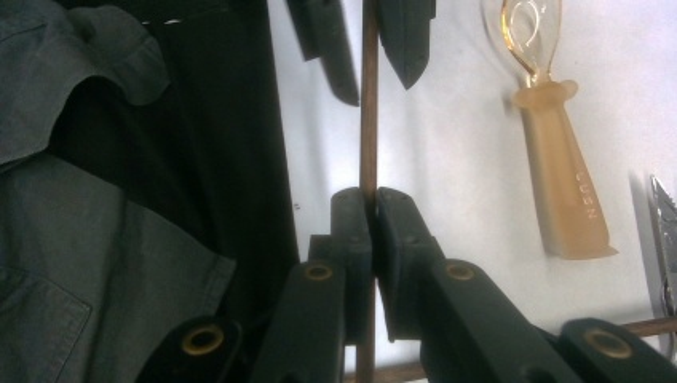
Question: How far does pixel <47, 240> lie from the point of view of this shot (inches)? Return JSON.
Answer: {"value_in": 7.8}

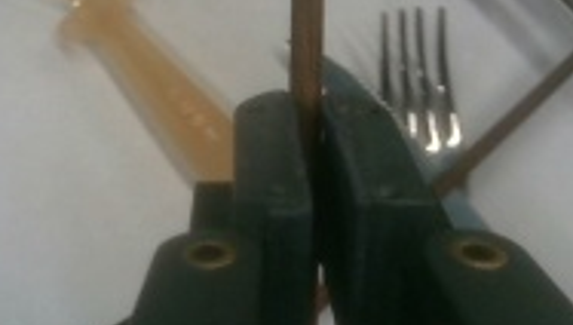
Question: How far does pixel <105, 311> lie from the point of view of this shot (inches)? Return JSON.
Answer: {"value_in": 7.4}

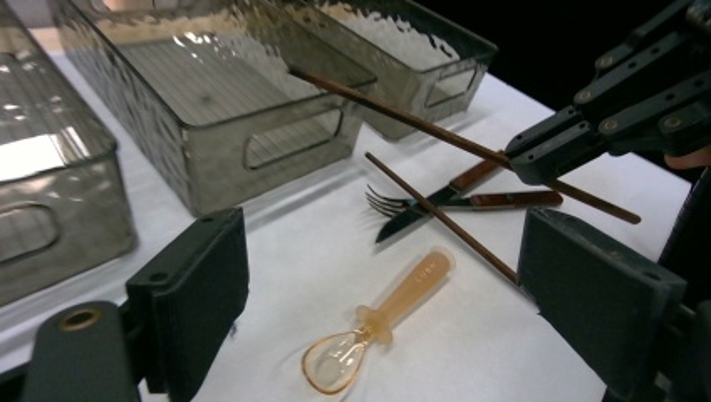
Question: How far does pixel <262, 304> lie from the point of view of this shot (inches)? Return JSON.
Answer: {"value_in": 8.4}

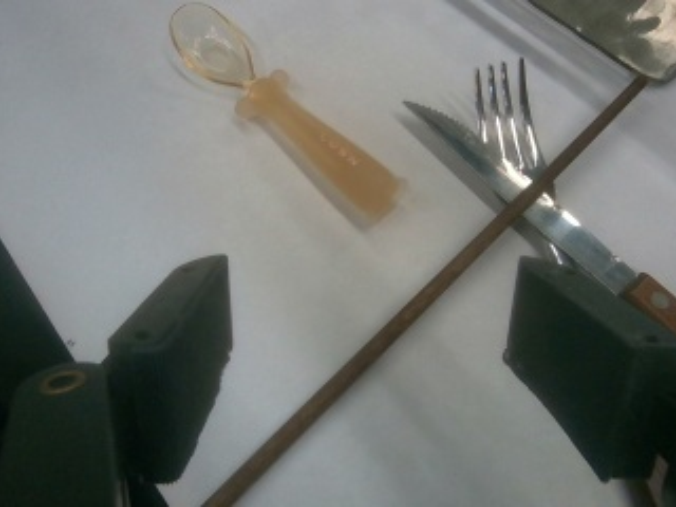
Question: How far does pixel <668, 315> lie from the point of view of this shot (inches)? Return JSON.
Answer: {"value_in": 6.0}

